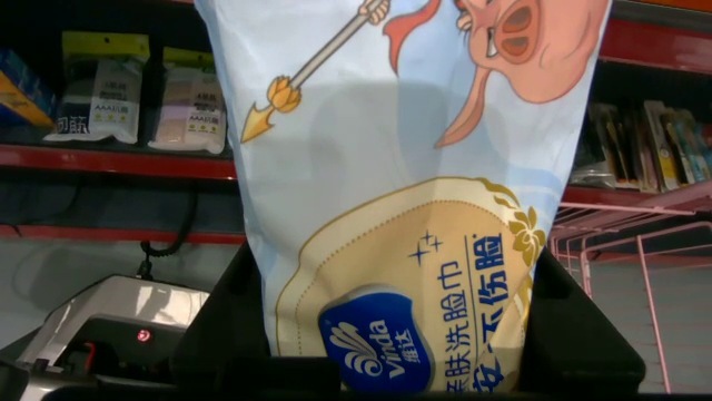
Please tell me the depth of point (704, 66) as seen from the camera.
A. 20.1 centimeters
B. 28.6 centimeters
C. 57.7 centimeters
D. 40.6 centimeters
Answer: D.
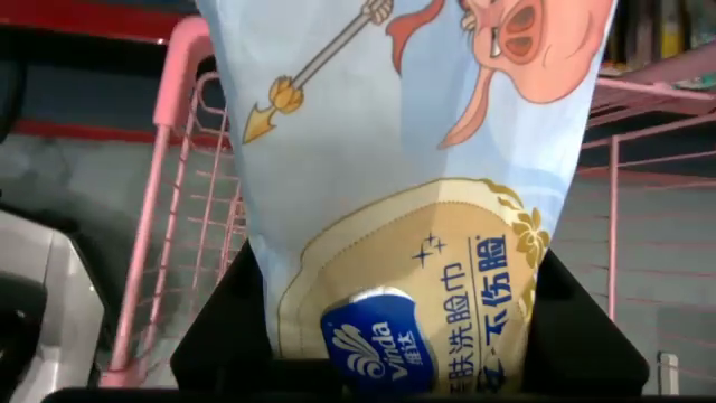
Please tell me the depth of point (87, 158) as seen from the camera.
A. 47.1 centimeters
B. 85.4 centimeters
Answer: B.
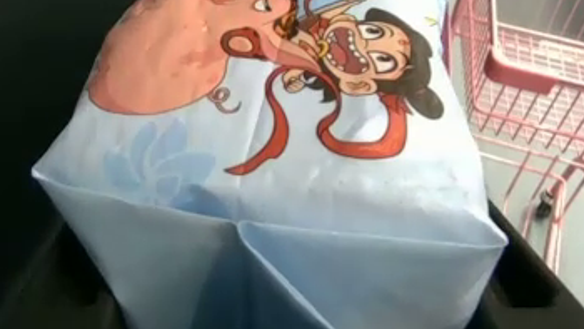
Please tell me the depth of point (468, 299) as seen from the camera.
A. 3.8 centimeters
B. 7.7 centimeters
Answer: B.
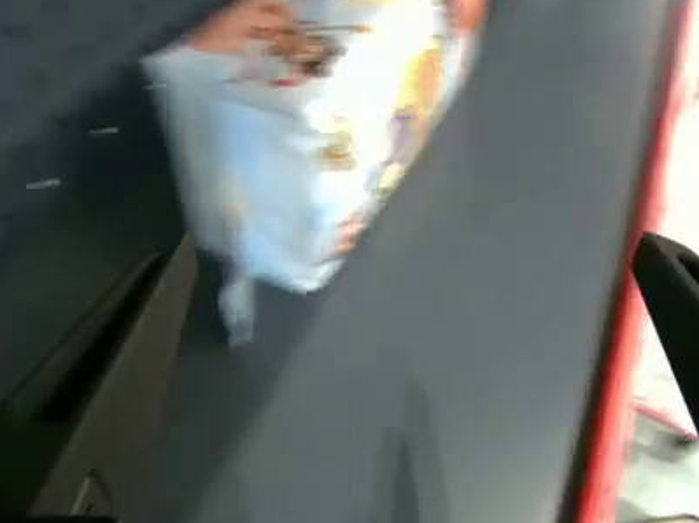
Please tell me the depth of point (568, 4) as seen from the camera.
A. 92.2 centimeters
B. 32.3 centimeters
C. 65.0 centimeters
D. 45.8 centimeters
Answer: D.
